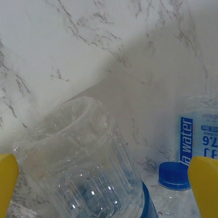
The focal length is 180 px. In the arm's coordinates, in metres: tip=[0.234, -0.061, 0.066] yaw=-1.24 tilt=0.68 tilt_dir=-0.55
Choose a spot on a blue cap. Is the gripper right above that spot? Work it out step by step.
Blue cap: pixel (174, 175)
Spot straight below the gripper: (67, 139)
Offset right in the picture ~ 0.096 m
Offset up in the picture ~ -0.041 m
Picture right, in the arm's axes = (cos(yaw), sin(yaw)) = (cos(-1.24), sin(-1.24)) = (0.325, -0.946)
Picture up, in the arm's axes = (-sin(yaw), cos(yaw)) = (0.946, 0.325)
Move = offset right * picture right + offset up * picture up = 0.096 * (0.325, -0.946) + (-0.041) * (0.946, 0.325) = (-0.008, -0.104) m
New position = tip + move = (0.234, -0.061) + (-0.008, -0.104) = (0.226, -0.165) m
Length of the move = sqrt((-0.008)**2 + (-0.104)**2) = 0.104 m
Lined up (within 0.02 m)? 0.104 >= 0.02, so no
